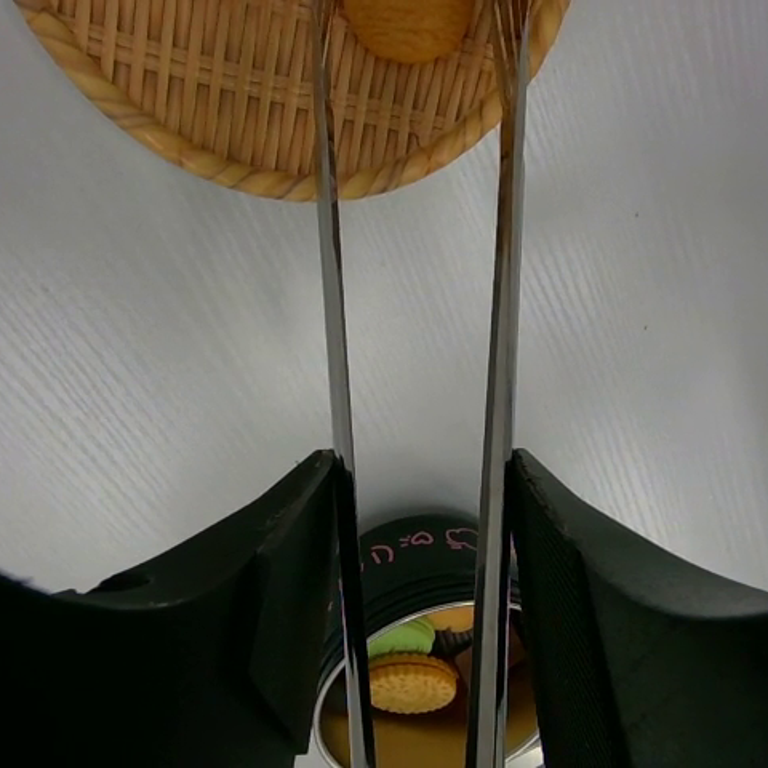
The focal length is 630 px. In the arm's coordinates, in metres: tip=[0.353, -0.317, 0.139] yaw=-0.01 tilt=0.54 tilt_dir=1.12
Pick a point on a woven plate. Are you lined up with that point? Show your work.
Woven plate: at (228, 112)
Where the gripper would land: (350, 325)
Error right in the image ~ -0.039 m
Error up in the image ~ 0.081 m
Image right, in the arm's axes = (cos(yaw), sin(yaw)) = (cos(-0.01), sin(-0.01)) = (1.000, -0.010)
Image up, in the arm's axes = (-sin(yaw), cos(yaw)) = (0.010, 1.000)
Move = error right * image right + error up * image up = -0.039 * (1.000, -0.010) + 0.081 * (0.010, 1.000) = (-0.038, 0.081) m
Target = tip + move = (0.353, -0.317) + (-0.038, 0.081) = (0.315, -0.236) m
Distance to move = sqrt((-0.038)**2 + 0.081**2) = 0.089 m
Lined up (within 0.02 m)? 0.089 >= 0.02, so no
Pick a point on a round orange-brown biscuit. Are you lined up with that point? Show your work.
Round orange-brown biscuit: at (402, 31)
Where the gripper would land: (350, 325)
Error right in the image ~ 0.019 m
Error up in the image ~ 0.104 m
Image right, in the arm's axes = (cos(yaw), sin(yaw)) = (cos(-0.01), sin(-0.01)) = (1.000, -0.010)
Image up, in the arm's axes = (-sin(yaw), cos(yaw)) = (0.010, 1.000)
Move = error right * image right + error up * image up = 0.019 * (1.000, -0.010) + 0.104 * (0.010, 1.000) = (0.020, 0.104) m
Target = tip + move = (0.353, -0.317) + (0.020, 0.104) = (0.373, -0.213) m
Distance to move = sqrt(0.020**2 + 0.104**2) = 0.106 m
Lined up (within 0.02 m)? 0.106 >= 0.02, so no
